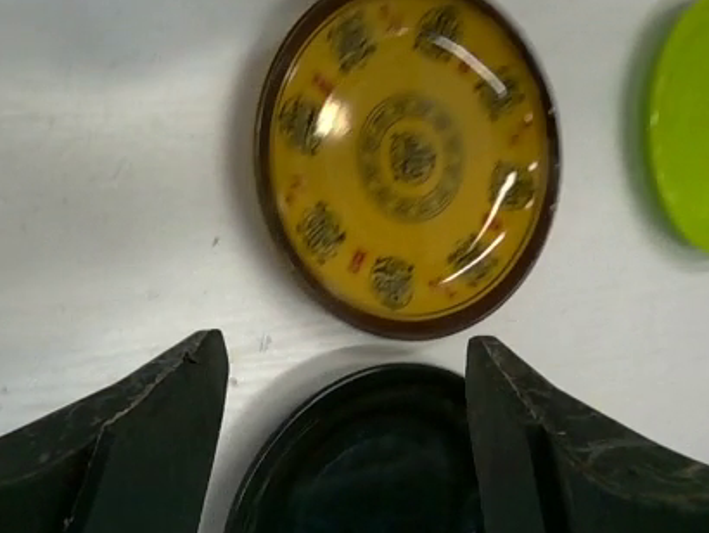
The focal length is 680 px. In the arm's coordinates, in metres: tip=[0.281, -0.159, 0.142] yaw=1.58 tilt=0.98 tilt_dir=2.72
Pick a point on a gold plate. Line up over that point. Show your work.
Gold plate: at (408, 163)
Going straight down, the gripper lands at: (183, 308)
Offset right in the image ≈ 0.095 m
Offset up in the image ≈ 0.059 m
Image right, in the arm's axes = (cos(yaw), sin(yaw)) = (cos(1.58), sin(1.58)) = (-0.009, 1.000)
Image up, in the arm's axes = (-sin(yaw), cos(yaw)) = (-1.000, -0.009)
Move = offset right · image right + offset up · image up = 0.095 · (-0.009, 1.000) + 0.059 · (-1.000, -0.009) = (-0.060, 0.094) m
New position = tip + move = (0.281, -0.159) + (-0.060, 0.094) = (0.221, -0.065) m
Length of the move = √((-0.060)² + 0.094²) = 0.112 m
Lined up before moving (within 0.02 m)? 0.112 ≥ 0.02, so no
